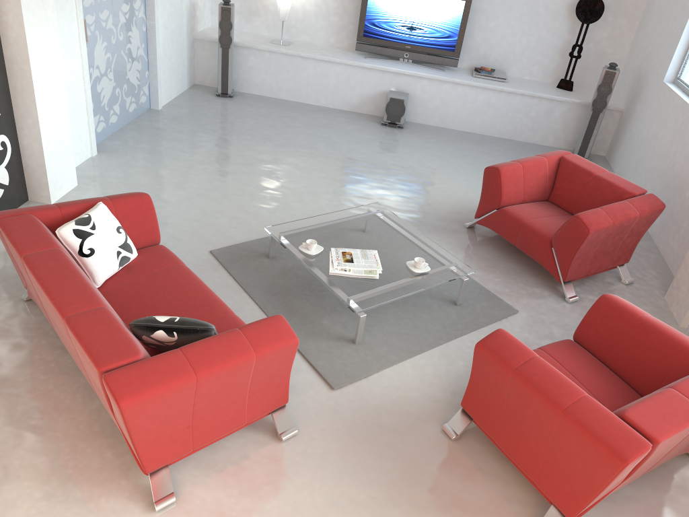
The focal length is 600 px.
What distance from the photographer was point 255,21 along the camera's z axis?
812 centimetres

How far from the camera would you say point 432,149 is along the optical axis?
710 cm

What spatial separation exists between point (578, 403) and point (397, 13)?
6.16 m

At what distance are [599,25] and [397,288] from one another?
5.45 m

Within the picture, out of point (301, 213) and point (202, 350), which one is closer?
point (202, 350)

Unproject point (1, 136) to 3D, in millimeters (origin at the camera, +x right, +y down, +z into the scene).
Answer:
(-2569, -915, 4472)

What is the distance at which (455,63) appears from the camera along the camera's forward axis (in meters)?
7.75

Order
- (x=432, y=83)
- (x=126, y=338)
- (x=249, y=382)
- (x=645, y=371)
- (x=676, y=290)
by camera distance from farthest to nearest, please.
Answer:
(x=432, y=83), (x=676, y=290), (x=645, y=371), (x=249, y=382), (x=126, y=338)

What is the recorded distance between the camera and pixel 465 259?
503 centimetres

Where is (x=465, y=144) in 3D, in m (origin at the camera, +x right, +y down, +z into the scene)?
(1.50, -1.41, 7.40)

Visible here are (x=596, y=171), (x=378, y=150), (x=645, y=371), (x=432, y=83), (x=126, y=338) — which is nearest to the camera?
(x=126, y=338)

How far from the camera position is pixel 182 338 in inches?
110

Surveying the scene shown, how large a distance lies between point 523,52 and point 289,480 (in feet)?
21.8

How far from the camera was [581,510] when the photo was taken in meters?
2.76

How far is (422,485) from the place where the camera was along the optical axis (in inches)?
120

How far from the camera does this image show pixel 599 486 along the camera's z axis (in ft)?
8.59

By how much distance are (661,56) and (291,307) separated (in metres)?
5.12

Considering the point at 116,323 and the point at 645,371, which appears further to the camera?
the point at 645,371

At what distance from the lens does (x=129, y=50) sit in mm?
6325

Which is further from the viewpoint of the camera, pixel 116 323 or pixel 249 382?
pixel 249 382

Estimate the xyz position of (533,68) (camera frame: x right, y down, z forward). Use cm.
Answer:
(249, -250, 785)

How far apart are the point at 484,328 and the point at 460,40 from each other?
4.71m

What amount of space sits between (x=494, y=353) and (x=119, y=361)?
177 cm
